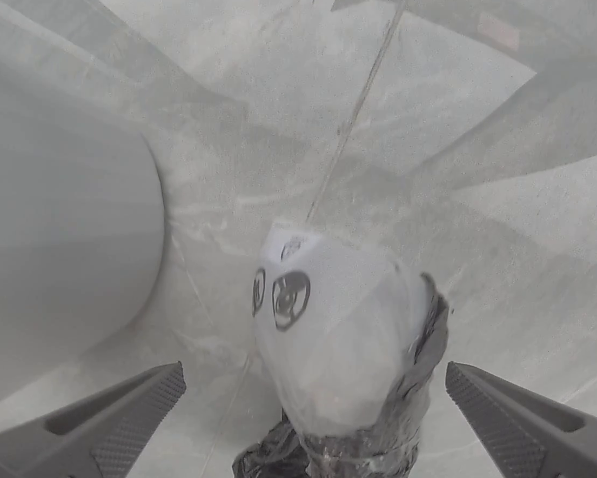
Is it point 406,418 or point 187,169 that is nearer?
point 406,418

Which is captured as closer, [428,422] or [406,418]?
[406,418]

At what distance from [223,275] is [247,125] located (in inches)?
3.86

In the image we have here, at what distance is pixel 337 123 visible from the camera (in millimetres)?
160

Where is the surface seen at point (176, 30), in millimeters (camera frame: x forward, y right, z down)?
(174, -95, -158)

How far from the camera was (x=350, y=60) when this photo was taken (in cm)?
15.4

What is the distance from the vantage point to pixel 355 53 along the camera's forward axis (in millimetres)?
153

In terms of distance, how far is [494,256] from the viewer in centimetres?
14.7

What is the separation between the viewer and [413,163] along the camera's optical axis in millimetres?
153

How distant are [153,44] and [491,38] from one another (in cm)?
24.6

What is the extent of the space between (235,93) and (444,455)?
295 millimetres

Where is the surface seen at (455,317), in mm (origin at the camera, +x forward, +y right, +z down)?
(153, 94, 48)

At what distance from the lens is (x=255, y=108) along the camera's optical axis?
6.65 inches

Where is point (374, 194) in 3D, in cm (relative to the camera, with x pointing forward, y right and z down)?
(15.9, 4.4, -2.5)

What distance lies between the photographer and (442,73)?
144 mm

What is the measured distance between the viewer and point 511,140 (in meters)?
0.14

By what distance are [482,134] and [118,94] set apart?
0.27 metres

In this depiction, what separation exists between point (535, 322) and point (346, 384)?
5.78 inches

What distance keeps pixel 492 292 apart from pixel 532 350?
5.5 centimetres

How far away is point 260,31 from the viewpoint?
0.535ft

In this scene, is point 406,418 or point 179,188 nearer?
point 406,418
